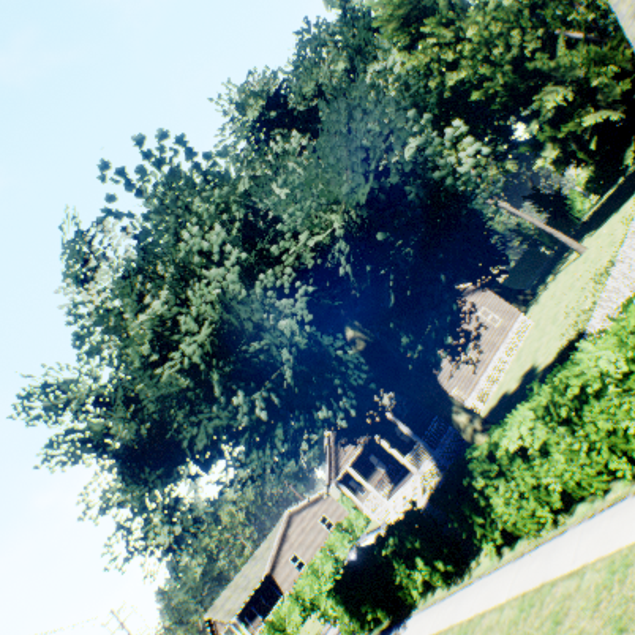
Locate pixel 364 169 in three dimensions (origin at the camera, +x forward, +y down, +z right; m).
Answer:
(8.58, -2.62, 0.80)

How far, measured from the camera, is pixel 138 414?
13.9 metres

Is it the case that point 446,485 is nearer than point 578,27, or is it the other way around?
point 446,485

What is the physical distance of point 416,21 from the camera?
3870 cm

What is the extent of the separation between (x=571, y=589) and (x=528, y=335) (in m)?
29.2

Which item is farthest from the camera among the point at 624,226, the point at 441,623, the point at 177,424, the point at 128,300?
the point at 624,226

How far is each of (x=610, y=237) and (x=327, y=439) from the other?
22327 millimetres

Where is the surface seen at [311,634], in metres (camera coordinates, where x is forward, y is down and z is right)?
(35.07, 19.40, -0.45)

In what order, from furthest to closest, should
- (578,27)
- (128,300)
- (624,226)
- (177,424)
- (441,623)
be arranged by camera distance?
(578,27) > (624,226) > (441,623) > (177,424) > (128,300)

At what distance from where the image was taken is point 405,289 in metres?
11.6

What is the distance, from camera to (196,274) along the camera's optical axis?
1089 cm

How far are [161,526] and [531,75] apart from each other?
37.5 metres

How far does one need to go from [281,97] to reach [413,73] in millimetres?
16672

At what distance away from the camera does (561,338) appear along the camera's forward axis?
24.8m

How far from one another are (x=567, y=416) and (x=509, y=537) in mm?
5383

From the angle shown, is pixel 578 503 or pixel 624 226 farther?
pixel 624 226

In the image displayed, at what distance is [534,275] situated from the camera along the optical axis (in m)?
71.6

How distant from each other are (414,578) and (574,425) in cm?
913

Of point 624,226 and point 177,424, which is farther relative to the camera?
point 624,226

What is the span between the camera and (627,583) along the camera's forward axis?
817 cm

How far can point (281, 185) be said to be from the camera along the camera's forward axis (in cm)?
944

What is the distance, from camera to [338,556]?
46.0 metres

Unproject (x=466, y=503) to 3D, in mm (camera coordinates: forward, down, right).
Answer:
(13461, 4445, 3663)
